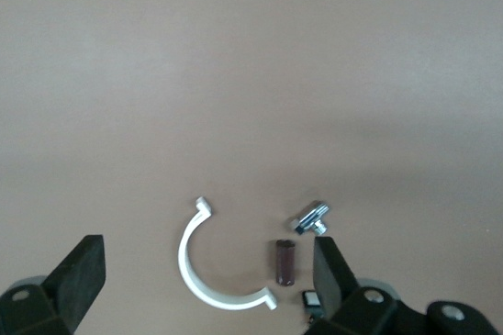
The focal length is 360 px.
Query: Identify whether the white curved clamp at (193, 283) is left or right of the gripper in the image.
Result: Left.
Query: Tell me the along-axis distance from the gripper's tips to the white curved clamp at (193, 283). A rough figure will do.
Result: 35 centimeters.
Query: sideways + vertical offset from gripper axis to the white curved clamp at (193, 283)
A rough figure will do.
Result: Left by 5 centimeters; down by 21 centimeters.
